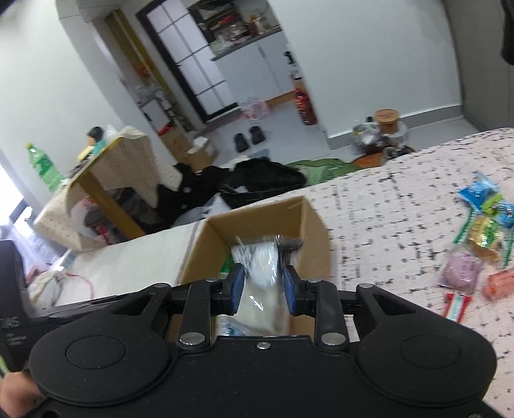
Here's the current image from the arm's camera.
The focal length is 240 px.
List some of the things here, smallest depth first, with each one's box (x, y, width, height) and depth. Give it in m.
red snack package: [443, 292, 30, 31]; 0.174 m
cardboard box: [181, 196, 150, 141]; 0.302 m
brown round container: [374, 109, 25, 25]; 1.036 m
black bag: [220, 158, 86, 51]; 1.101 m
cardboard box: [161, 126, 30, 38]; 1.802 m
black shoe: [250, 126, 16, 19]; 1.812 m
cardboard box: [186, 140, 33, 32]; 1.824 m
black shoe: [234, 133, 16, 20]; 1.835 m

